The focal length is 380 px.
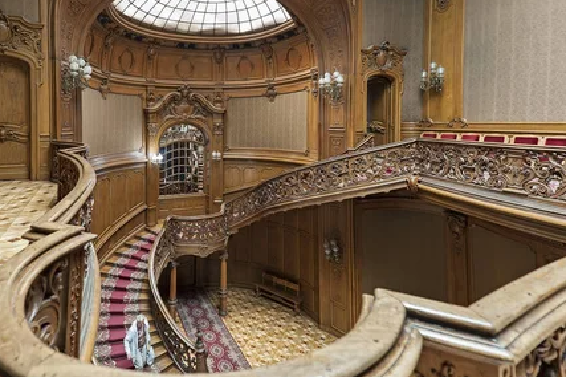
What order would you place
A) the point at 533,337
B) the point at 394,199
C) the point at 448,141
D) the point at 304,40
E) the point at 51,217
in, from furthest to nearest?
the point at 304,40
the point at 394,199
the point at 448,141
the point at 51,217
the point at 533,337

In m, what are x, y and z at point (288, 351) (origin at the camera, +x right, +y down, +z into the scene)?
(0.12, 4.13, 9.82)

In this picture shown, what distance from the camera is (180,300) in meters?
13.0

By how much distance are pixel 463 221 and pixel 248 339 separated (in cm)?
625

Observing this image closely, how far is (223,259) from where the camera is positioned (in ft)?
38.7

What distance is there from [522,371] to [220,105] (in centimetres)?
1401

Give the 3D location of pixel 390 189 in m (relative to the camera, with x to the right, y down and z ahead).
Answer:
(1.95, 0.01, 7.10)

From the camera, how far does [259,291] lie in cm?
1333

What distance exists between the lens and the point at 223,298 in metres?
11.9

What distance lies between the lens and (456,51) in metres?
9.53

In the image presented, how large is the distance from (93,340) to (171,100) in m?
12.0

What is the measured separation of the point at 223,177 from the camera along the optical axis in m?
14.6

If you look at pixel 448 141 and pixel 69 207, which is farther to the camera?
pixel 448 141

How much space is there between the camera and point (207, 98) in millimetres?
14328

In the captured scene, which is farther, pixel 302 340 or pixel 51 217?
pixel 302 340

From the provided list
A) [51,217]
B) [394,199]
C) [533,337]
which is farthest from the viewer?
[394,199]

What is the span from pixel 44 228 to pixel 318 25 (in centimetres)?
1035

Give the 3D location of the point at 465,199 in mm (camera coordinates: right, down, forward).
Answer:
(2603, 158, 5606)

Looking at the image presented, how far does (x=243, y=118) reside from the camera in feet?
47.2

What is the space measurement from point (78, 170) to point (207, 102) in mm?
10419

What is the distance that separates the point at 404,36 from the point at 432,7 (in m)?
0.93

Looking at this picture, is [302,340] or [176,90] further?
[176,90]

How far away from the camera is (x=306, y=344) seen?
1022cm
